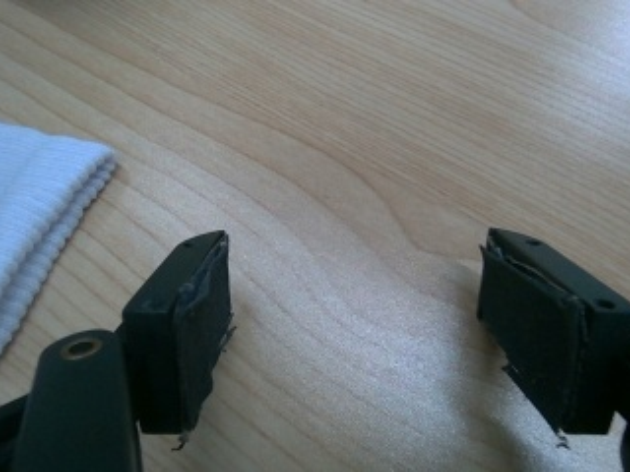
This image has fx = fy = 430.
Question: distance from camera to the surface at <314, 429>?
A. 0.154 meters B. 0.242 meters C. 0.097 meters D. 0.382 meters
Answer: C

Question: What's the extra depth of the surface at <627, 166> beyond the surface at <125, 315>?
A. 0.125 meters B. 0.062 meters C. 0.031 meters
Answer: B

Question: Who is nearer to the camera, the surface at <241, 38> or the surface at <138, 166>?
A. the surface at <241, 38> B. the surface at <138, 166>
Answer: B

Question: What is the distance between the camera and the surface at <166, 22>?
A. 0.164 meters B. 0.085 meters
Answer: A

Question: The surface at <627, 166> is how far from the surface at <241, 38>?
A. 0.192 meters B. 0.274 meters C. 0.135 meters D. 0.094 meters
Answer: C

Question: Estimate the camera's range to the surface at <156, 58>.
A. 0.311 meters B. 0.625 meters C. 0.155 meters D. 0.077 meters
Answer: C

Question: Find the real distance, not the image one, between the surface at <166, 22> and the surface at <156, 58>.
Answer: 0.019 meters.

